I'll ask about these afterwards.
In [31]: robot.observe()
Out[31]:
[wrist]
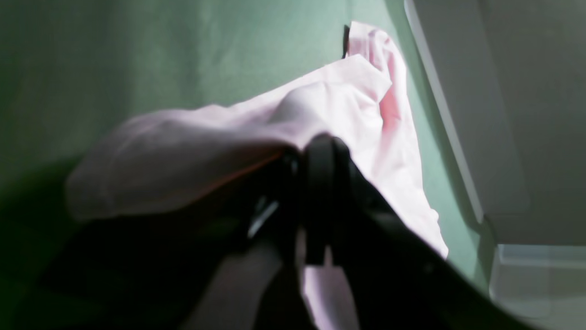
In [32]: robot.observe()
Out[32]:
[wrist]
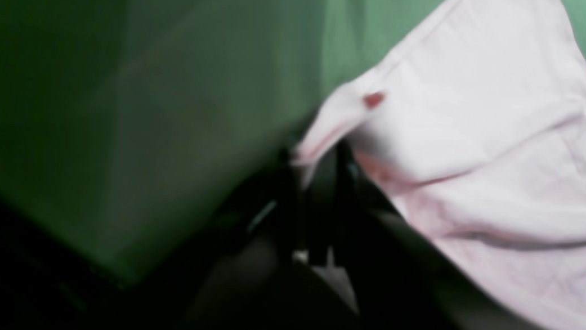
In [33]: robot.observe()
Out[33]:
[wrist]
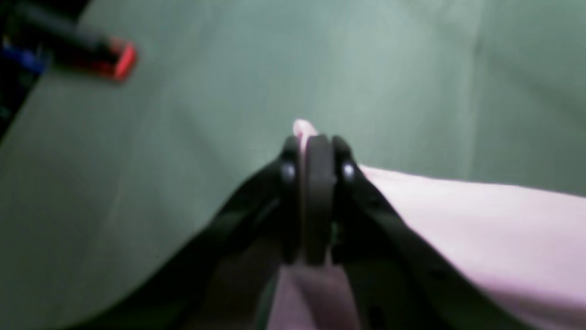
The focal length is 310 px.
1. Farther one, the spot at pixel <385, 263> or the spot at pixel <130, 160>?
the spot at pixel <130, 160>
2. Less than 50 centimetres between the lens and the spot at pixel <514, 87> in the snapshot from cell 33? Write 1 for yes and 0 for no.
1
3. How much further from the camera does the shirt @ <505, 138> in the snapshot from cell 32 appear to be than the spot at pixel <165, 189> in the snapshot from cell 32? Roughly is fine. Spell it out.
eleven centimetres
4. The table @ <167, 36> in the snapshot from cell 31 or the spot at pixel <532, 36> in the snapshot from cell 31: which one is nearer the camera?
the table @ <167, 36> in the snapshot from cell 31
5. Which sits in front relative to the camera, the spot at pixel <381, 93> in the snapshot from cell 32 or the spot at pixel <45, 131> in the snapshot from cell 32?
the spot at pixel <45, 131> in the snapshot from cell 32
